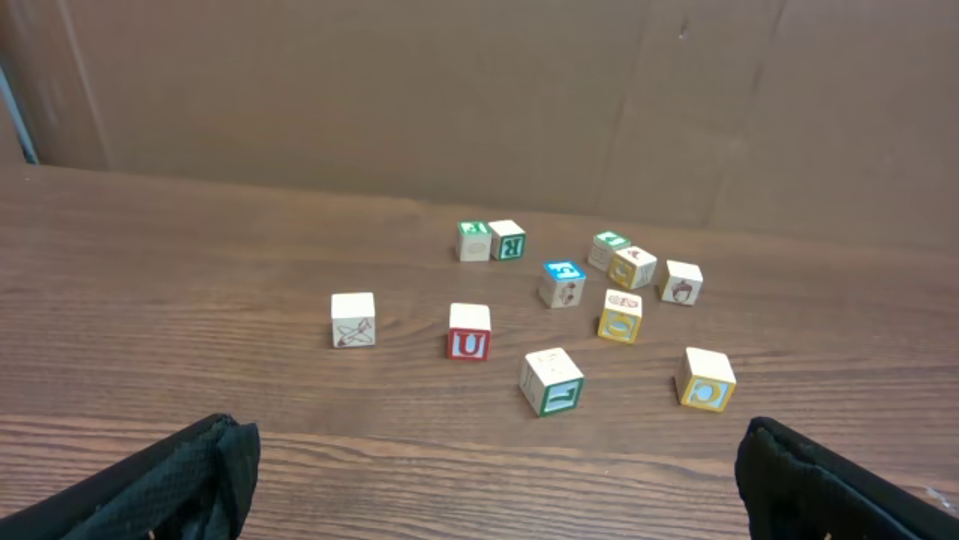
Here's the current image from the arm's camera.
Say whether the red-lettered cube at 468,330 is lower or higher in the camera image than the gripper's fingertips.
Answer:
higher
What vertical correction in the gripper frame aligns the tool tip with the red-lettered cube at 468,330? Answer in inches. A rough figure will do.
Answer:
down by 5
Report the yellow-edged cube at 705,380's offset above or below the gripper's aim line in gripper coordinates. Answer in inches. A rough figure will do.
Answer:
down by 5
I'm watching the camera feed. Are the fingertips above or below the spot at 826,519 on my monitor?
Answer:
above
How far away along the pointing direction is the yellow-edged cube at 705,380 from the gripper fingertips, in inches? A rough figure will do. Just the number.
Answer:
8
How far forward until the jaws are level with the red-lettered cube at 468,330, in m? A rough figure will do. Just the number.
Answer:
0.22
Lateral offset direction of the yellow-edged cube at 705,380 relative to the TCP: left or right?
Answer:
right
